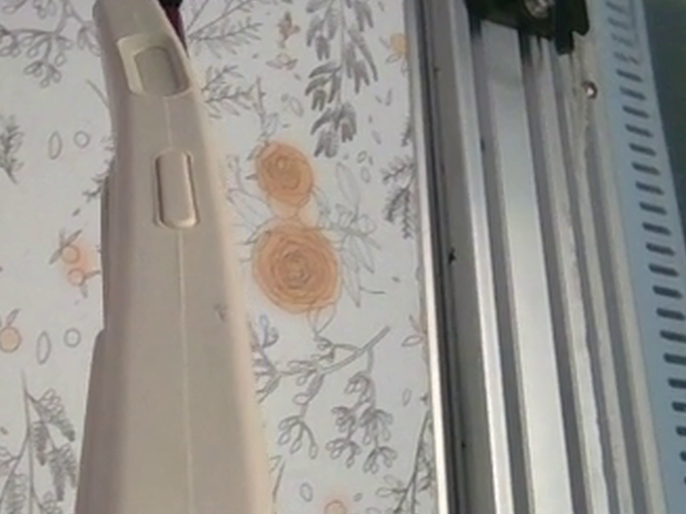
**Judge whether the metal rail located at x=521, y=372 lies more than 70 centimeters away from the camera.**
No

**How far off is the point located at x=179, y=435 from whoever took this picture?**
7.2 centimeters

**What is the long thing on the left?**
It is a beige plastic piece with two rounded rectangular recesses near its top.

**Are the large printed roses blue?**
No, they're orange.

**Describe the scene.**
A long beige plastic piece extends up the left side over a pale surface printed with plants and flowers. A silvery, grooved metal rail runs along the right, with a dark fitting at its top. Beyond it is a light blue strip with a row of dark slots.

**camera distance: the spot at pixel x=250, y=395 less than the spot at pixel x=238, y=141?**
Yes

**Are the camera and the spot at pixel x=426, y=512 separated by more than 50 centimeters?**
No

